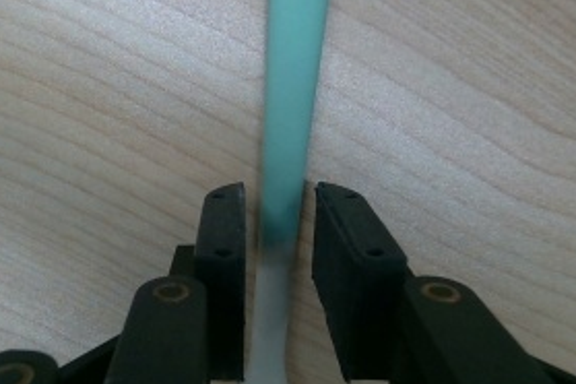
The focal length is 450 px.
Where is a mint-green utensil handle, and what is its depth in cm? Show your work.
Pixel: (288, 164)
Opposite edges: (265, 94), (315, 98)
Size in pixels = sqrt((315 - 265)^2 + (98 - 94)^2) = 50 px
True size ≈ 1.2 cm
Depth = focal length * true size / size in pixels = 450 * 1.2 / 50 = 10.8 cm
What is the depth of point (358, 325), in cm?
7.4
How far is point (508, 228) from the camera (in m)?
0.114
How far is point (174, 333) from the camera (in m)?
0.060
